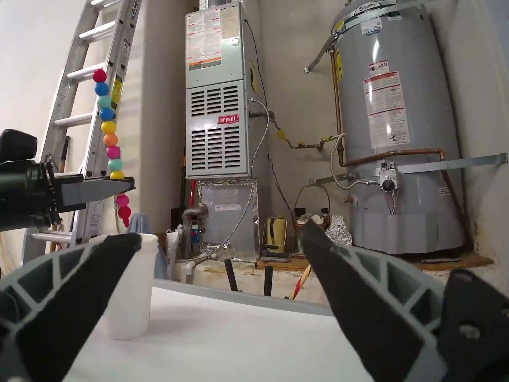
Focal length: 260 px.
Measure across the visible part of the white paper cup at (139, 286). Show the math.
Physical span ≈ 13.2 cm
Edges: (118, 339), (157, 241)
Span in the image = √((157 - 118)² + (339 - 241)²) = 105 px
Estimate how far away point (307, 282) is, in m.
1.151
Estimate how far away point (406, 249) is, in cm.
108.0
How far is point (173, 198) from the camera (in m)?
1.822
